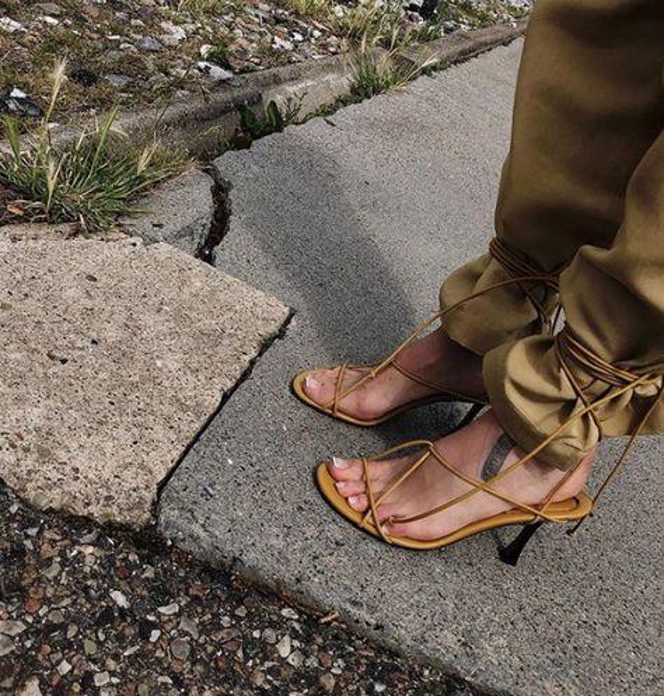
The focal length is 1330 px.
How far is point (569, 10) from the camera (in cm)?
107.0
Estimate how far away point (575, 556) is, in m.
1.186
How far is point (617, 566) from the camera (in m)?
1.187
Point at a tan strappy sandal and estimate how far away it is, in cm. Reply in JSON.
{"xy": [485, 483], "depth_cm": 112.3}
